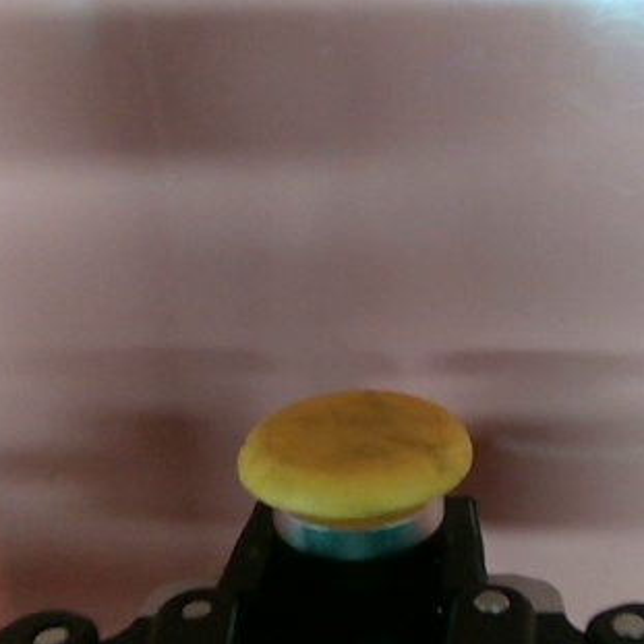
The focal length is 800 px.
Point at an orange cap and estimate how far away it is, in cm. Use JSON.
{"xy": [353, 456], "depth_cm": 12.9}
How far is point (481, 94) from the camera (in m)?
0.157
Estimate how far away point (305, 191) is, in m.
0.166
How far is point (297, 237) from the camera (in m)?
0.169
